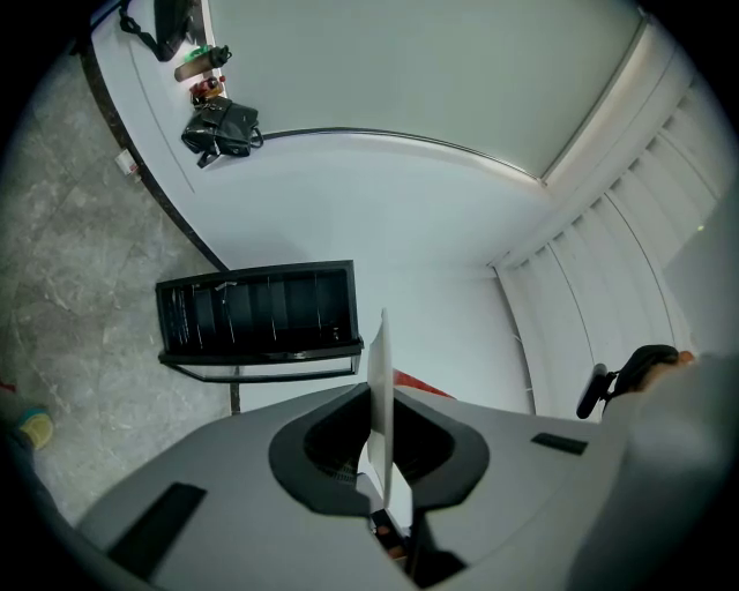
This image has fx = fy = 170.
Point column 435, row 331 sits 56.9 inches from the camera.
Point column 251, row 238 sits 37.2 inches from the camera.
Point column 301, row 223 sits 36.9 inches from the camera.
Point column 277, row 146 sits 23.1 inches from the camera.
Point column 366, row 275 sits 60.1 inches from the camera.
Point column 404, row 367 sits 51.6 inches from the camera.
